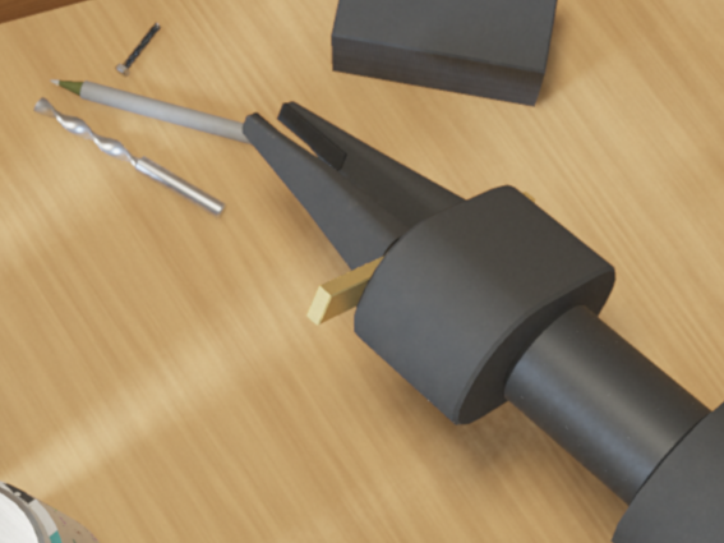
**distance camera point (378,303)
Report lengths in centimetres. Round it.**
About 51 cm

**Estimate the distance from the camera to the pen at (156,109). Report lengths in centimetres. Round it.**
About 66 cm

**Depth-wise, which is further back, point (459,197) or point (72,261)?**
Point (72,261)

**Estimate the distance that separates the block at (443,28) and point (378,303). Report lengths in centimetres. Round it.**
About 17 cm

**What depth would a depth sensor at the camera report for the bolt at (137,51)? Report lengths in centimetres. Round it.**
About 67 cm

